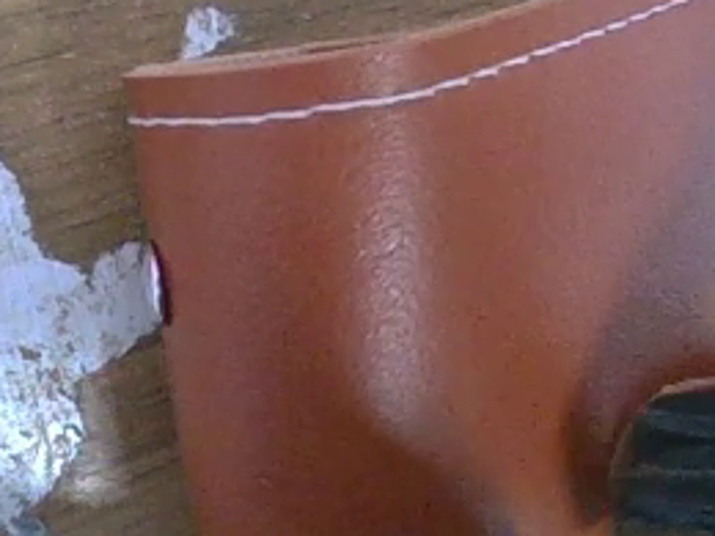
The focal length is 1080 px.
* **more distant: point (705,119) or point (441,141):** point (705,119)
* **depth at point (372,246):** 8 cm
* **distance from camera to point (100,23):** 8 cm
* **point (633,432) depth:** 10 cm
* **point (303,314) z-depth:** 8 cm
* **point (468,317) observed depth:** 9 cm
* **distance between point (468,317) and point (100,23):** 4 cm
